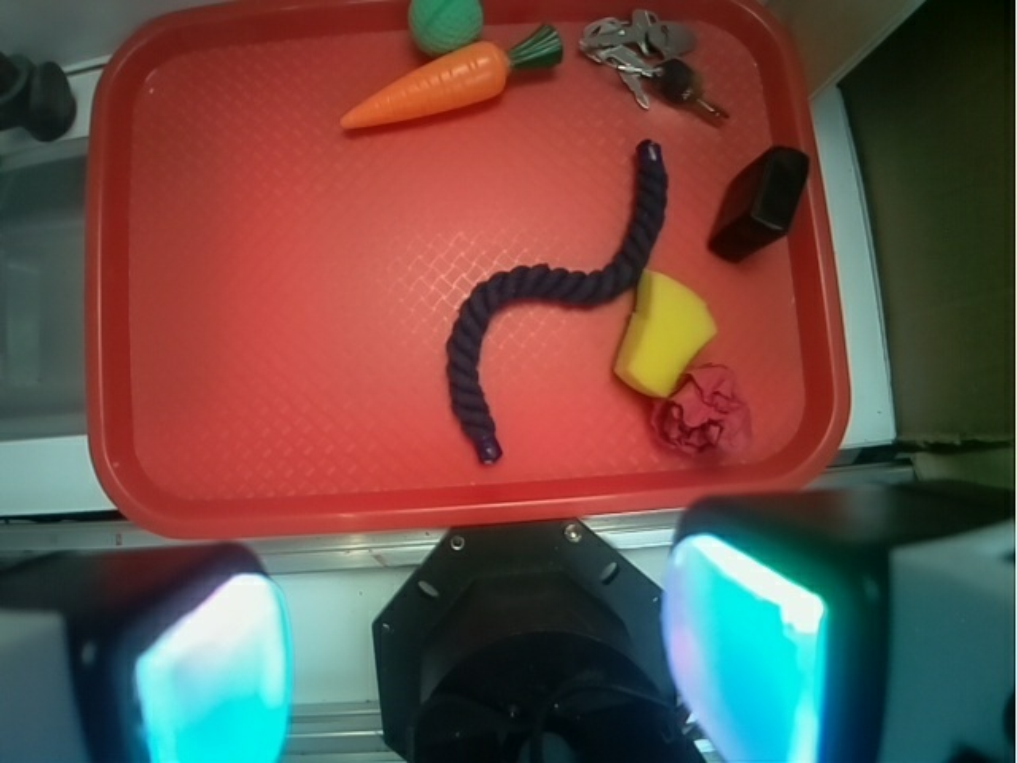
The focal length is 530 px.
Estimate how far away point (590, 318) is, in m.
0.29
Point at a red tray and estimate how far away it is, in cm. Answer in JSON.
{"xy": [145, 288], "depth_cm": 29.3}
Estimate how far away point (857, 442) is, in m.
0.31
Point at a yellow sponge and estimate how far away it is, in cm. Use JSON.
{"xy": [661, 334], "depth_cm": 27.6}
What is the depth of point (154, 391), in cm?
29.0
